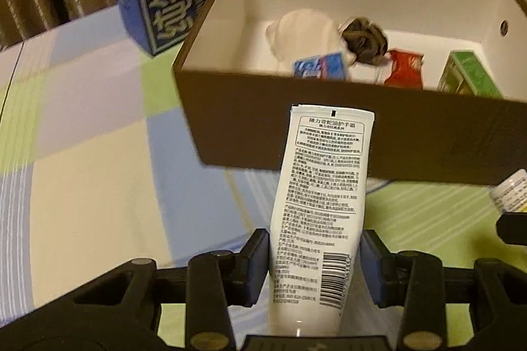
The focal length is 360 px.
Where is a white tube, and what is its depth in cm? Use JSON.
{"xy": [320, 210], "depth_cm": 15.9}
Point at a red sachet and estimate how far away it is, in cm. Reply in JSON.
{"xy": [404, 68], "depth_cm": 40.2}
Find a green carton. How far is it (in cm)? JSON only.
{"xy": [469, 77], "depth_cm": 34.5}
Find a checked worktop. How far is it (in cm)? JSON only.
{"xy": [57, 142], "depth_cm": 33.0}
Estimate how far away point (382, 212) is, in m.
0.314
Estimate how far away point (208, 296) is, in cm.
7.7
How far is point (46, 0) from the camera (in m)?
1.047
